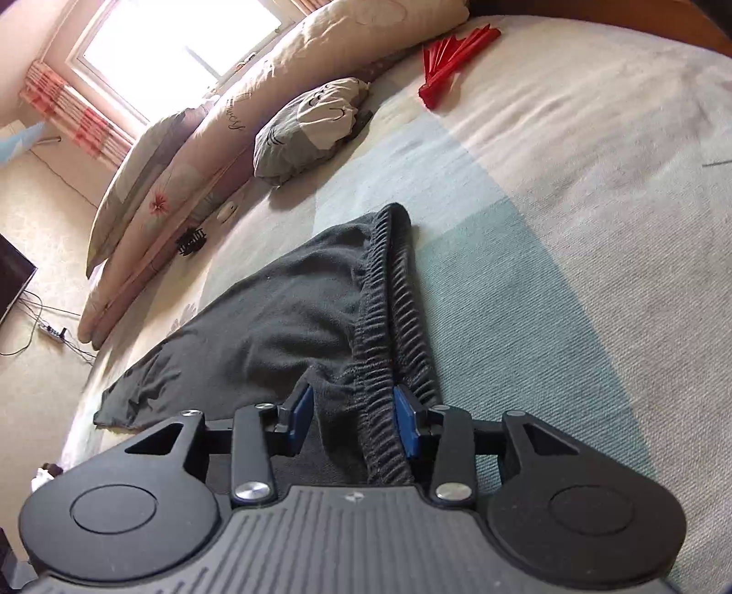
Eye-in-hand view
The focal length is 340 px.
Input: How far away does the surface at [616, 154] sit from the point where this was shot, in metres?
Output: 0.143
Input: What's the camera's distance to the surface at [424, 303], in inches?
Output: 7.5
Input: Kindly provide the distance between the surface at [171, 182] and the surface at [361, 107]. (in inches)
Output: 21.1
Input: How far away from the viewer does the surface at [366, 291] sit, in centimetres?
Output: 21.1
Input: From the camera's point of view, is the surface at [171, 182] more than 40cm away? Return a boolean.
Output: true
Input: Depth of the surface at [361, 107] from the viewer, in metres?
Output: 0.539
